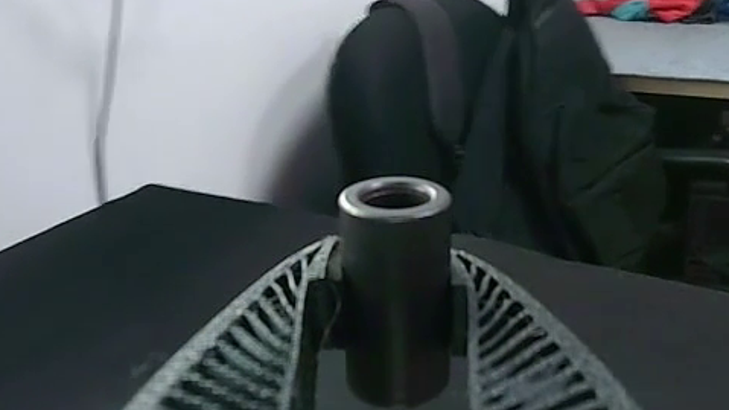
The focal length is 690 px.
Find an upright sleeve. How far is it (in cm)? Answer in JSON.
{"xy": [394, 278], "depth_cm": 11.9}
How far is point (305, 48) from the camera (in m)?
0.84
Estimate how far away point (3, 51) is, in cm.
52.0
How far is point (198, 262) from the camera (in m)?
0.49
